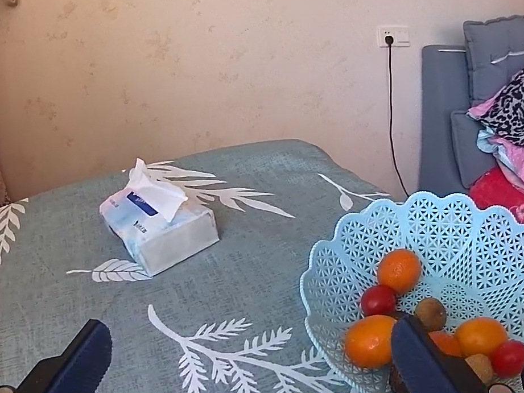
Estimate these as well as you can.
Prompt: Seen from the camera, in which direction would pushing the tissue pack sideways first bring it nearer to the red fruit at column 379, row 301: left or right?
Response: right

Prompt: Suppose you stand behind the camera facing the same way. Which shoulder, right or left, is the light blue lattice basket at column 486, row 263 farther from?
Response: left

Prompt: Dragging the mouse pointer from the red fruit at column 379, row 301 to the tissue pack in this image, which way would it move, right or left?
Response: left

